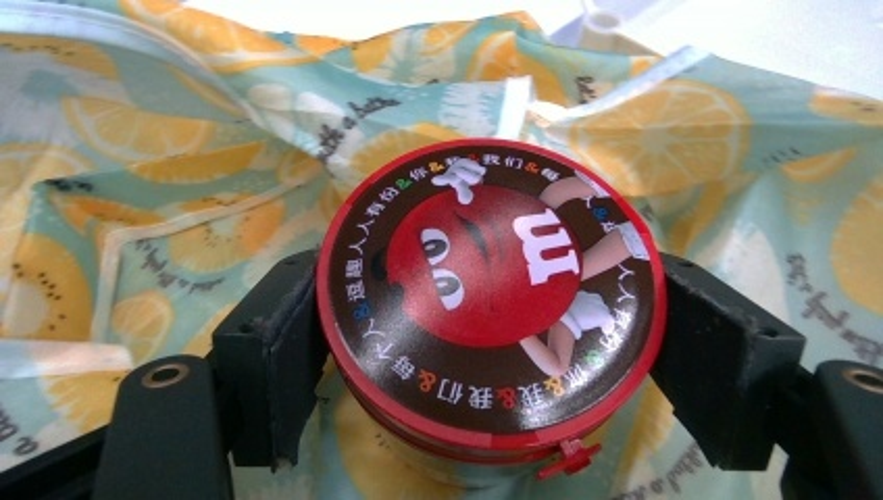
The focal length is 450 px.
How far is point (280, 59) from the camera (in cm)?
10.8
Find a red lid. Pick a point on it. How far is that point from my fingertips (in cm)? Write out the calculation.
Where the fingertips would meet: pixel (480, 280), depth ≈ 11.4 cm
Red lid: pixel (492, 282), depth ≈ 7.7 cm
Ahead = object depth - fingertip depth = 7.7 - 11.4 = -3.7 cm
Right of the fingertips ≈ -0.1 cm
Down from the fingertips ≈ -0.2 cm
Total distance = √(ahead² + right² + down²) = √((-3.7)² + (-0.1)² + (-0.2)²) = 3.7 cm
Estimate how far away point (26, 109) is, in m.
0.138
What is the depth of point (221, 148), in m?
0.142
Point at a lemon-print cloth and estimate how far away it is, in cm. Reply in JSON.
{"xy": [196, 130], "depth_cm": 14.4}
